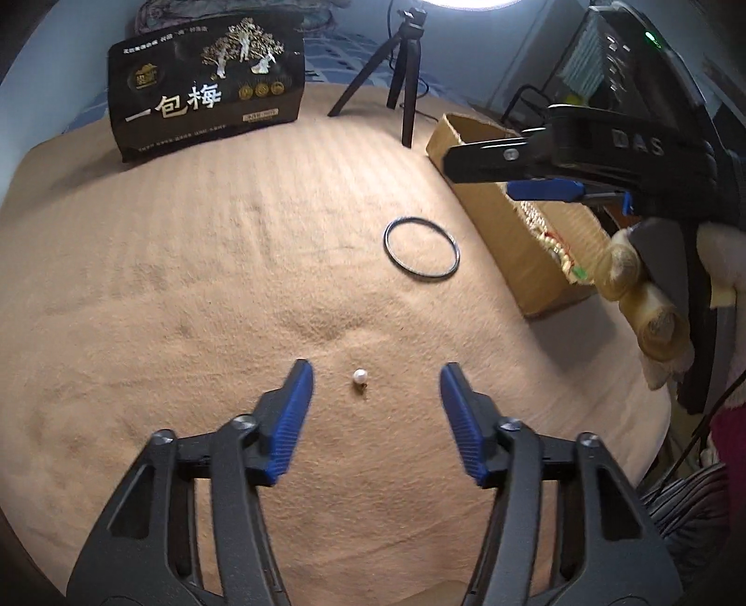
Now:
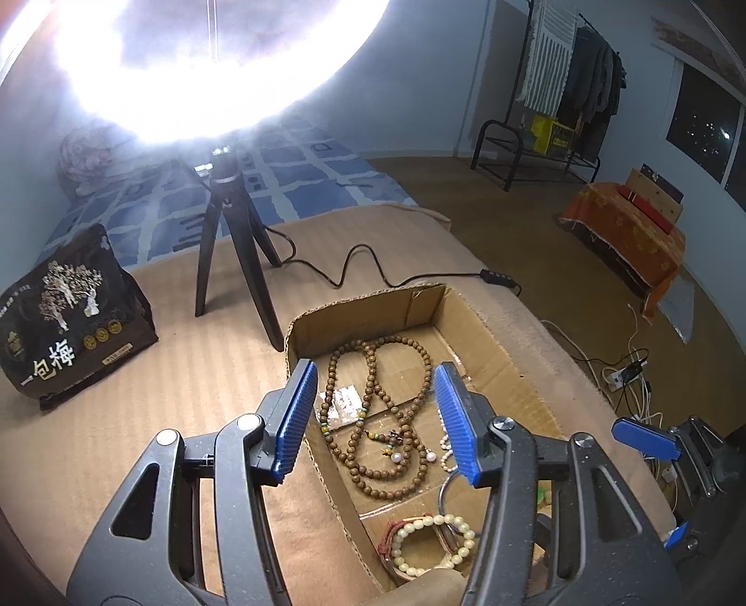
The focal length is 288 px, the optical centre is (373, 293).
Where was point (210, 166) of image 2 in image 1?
[410, 14]
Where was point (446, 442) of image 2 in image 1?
[528, 223]
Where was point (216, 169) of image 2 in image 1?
[412, 17]
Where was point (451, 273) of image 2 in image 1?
hidden
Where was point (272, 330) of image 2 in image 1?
[406, 133]
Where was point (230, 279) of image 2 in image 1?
[355, 104]
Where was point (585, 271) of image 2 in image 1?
hidden
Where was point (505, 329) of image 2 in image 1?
hidden
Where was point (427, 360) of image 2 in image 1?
hidden
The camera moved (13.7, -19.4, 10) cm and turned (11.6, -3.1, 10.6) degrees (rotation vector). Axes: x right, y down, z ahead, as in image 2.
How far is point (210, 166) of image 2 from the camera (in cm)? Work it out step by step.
In image 1: (410, 14)
Lens distortion: too large to triangulate
Depth by eye ≈ 19.3 cm
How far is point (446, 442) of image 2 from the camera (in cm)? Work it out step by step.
In image 1: (528, 223)
Lens distortion: too large to triangulate
Depth by eye ≈ 22.8 cm
